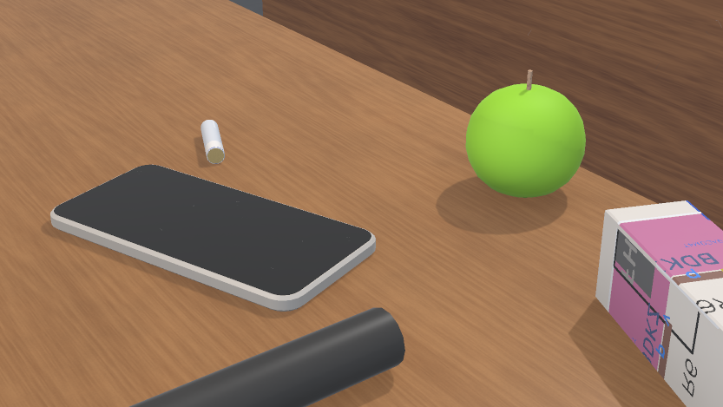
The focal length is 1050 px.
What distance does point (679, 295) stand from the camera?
39.4 cm

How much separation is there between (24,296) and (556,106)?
0.275m

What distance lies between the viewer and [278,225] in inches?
20.33

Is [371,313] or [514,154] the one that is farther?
[514,154]

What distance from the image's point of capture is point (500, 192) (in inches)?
21.77

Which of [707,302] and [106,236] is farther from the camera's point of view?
[106,236]

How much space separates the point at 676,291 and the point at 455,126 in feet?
0.905

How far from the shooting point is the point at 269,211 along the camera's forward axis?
1.739 feet

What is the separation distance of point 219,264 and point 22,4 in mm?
516

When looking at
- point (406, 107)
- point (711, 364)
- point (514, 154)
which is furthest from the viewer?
point (406, 107)

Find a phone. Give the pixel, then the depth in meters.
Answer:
(217, 235), 0.507 meters

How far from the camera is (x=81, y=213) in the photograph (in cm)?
52.8

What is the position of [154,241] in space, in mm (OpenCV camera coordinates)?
(-99, 18, 502)

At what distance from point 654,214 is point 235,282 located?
0.185m

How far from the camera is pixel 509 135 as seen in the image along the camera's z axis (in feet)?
1.733

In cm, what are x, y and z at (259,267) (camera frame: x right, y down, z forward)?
(-4.6, 2.9, 47.9)

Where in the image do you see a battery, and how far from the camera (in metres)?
(212, 141), 0.605 metres

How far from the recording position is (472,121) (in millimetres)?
549

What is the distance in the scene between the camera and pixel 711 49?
2.992 feet
